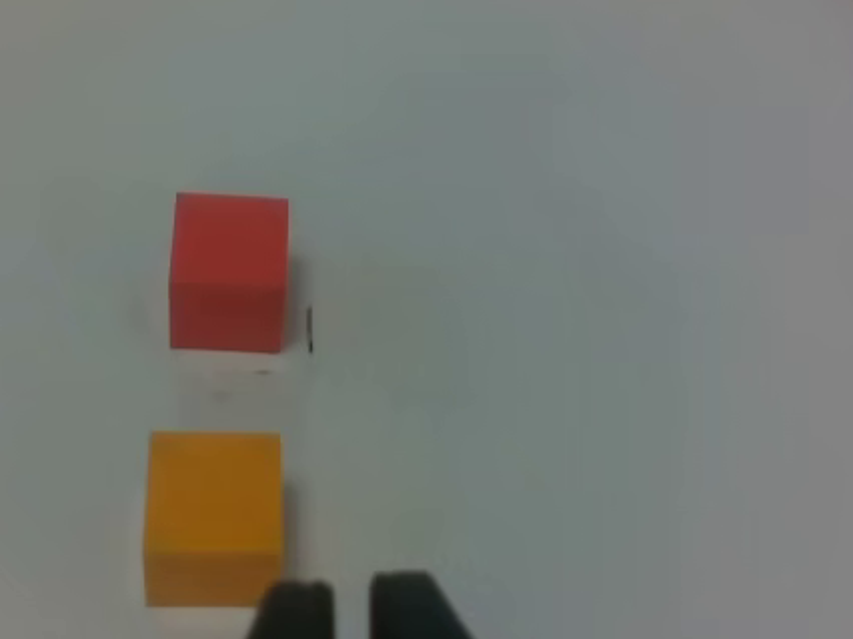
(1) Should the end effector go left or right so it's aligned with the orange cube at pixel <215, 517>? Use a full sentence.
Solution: Measured against the claw, the orange cube at pixel <215, 517> lies left.
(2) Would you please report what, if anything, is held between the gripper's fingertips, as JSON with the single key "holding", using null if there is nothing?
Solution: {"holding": null}
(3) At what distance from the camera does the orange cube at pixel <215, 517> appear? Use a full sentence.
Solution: The orange cube at pixel <215, 517> lies at roughly 35.4 cm from the camera.
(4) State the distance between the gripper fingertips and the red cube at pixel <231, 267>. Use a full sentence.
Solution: The Euclidean distance from the gripper fingertips to the red cube at pixel <231, 267> is 29.7 cm.
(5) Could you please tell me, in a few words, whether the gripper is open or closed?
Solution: Slightly open
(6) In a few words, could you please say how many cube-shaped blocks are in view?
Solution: Two blocks
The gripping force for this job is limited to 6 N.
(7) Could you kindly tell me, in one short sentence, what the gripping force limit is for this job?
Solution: The gripping force limit is 6 N.
